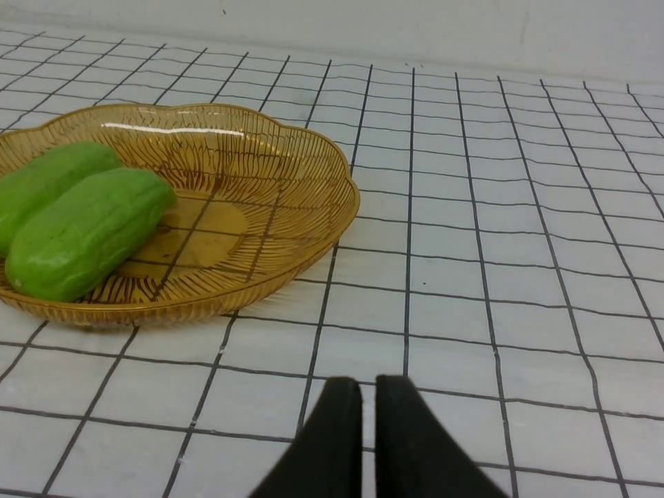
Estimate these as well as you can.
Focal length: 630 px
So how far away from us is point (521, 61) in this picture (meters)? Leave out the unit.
0.735

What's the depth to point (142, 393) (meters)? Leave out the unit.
0.307

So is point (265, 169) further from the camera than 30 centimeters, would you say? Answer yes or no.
yes

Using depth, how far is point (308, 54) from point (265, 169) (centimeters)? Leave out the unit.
32.4

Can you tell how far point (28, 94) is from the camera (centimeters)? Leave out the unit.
60.4

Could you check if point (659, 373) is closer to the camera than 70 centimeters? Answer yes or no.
yes

